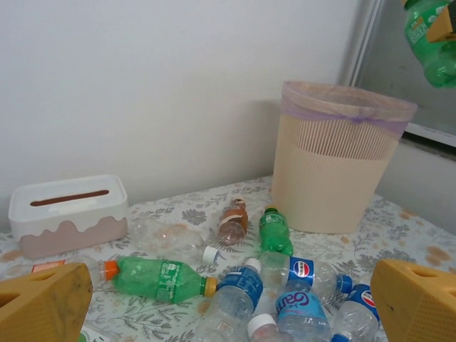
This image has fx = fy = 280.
The true width of the tall beige bin is 9.1 inches.
The breadth of the green bottle at (164, 281) is about 2.4 inches.
In the real world, the longest dimension of the green bottle at (164, 281) is about 6.1 inches.
Of the pair the green bottle at (164, 281) and the tall beige bin, the one farther out is the tall beige bin.
The actual distance between the green bottle at (164, 281) and the tall beige bin at (340, 132) is close to 16.0 inches.
